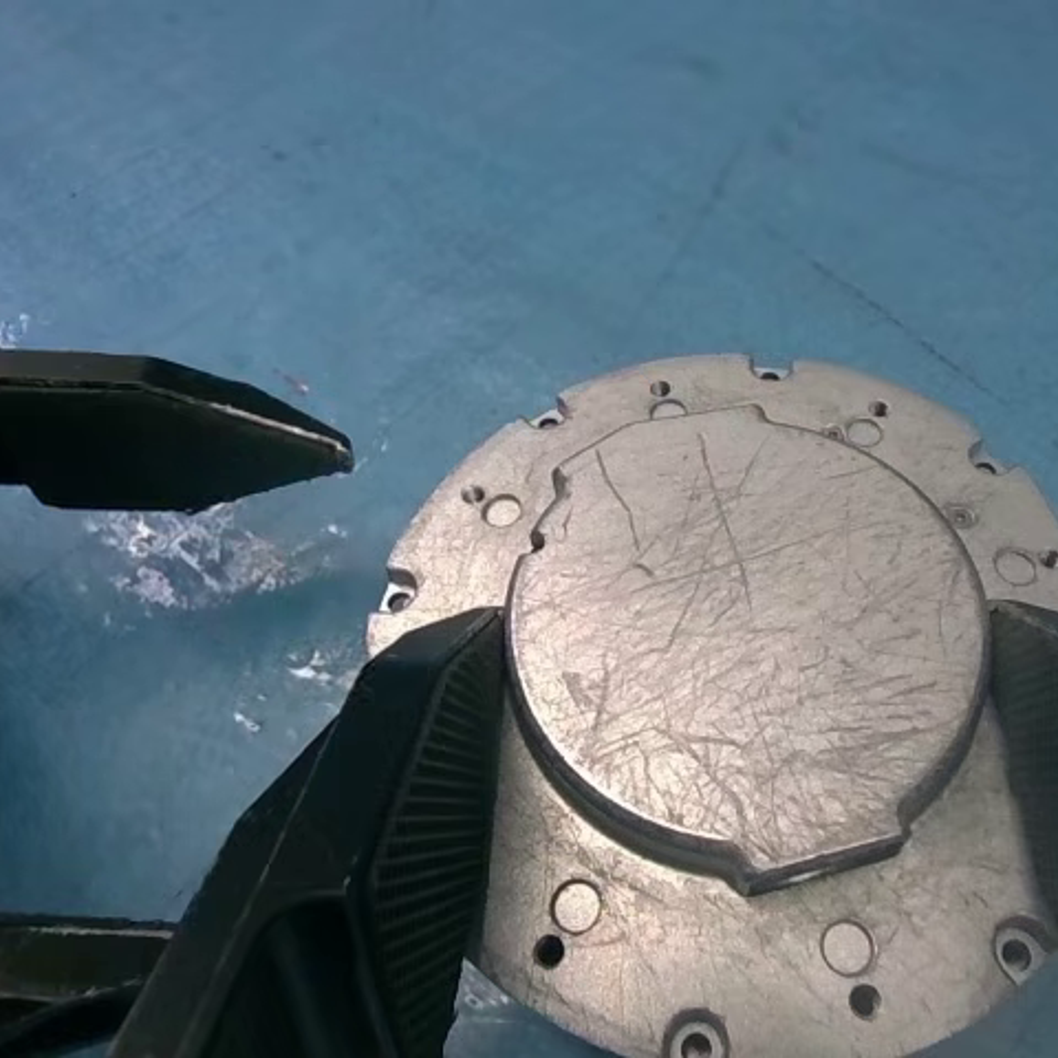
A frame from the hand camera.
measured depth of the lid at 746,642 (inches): 3.9
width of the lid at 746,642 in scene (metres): 0.054
